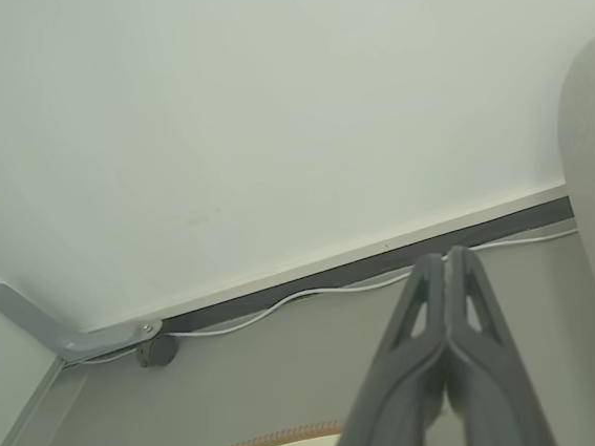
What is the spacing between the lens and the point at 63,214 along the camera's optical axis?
93.6 cm

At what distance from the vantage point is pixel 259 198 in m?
0.851

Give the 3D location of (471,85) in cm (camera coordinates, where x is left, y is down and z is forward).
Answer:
(-22.8, -18.7, 66.0)

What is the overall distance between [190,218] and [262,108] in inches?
9.73

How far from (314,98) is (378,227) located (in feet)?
0.800

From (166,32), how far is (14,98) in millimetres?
248

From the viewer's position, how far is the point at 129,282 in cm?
102.7

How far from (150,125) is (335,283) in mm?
381

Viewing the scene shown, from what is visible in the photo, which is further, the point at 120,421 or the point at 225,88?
the point at 120,421

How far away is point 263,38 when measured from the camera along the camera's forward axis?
0.681 metres

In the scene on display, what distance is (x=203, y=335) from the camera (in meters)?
1.037

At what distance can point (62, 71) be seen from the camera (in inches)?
30.18

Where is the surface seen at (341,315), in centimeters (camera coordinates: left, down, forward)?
(-7.1, 15.4, 87.3)

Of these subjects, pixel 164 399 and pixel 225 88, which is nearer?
pixel 225 88

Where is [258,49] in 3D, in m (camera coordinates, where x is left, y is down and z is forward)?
(0.048, -0.222, 0.692)

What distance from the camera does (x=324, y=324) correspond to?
876 millimetres

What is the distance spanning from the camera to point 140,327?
3.425 ft

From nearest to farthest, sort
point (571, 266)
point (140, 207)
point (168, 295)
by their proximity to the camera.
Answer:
1. point (571, 266)
2. point (140, 207)
3. point (168, 295)

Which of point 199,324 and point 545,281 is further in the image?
point 199,324

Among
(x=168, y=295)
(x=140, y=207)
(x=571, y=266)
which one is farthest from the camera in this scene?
(x=168, y=295)

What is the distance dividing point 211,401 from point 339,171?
16.63 inches

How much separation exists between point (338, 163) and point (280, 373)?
342mm

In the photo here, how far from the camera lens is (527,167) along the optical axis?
725 millimetres
